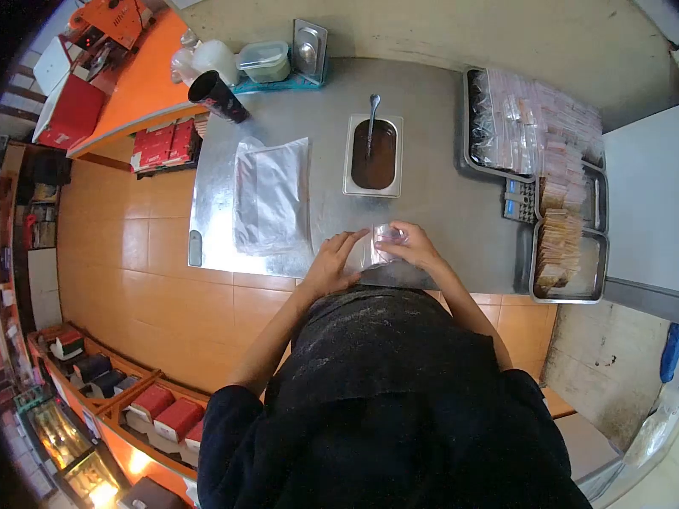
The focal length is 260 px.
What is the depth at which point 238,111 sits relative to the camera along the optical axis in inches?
21.86

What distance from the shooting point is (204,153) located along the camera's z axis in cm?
61.4

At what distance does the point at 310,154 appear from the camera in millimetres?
589

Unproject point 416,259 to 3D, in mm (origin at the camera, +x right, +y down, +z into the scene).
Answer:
(147, 9, 486)

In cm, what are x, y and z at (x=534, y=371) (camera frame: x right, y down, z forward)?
(134.7, 82.4, 131.0)

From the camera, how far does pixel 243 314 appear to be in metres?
1.48

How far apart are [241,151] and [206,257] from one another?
28.6 centimetres

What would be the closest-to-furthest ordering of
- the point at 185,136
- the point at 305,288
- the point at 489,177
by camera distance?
the point at 305,288 → the point at 489,177 → the point at 185,136

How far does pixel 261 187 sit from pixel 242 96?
28.8 centimetres

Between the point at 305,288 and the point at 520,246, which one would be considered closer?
the point at 305,288

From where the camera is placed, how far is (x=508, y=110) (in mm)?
464

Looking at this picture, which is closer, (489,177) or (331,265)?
(331,265)

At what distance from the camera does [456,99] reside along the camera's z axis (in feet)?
1.79

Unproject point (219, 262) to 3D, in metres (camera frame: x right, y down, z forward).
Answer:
(-0.312, 0.019, 0.627)

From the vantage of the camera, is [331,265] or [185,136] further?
[185,136]

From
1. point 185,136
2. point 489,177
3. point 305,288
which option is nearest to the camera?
point 305,288

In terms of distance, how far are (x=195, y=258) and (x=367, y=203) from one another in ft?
1.58

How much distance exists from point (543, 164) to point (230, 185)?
77.9cm

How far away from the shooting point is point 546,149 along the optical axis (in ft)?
1.49

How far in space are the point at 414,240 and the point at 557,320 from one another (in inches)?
59.12

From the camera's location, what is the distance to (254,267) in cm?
61.6

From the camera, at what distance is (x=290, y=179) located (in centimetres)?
58.1

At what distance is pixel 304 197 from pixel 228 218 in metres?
0.20
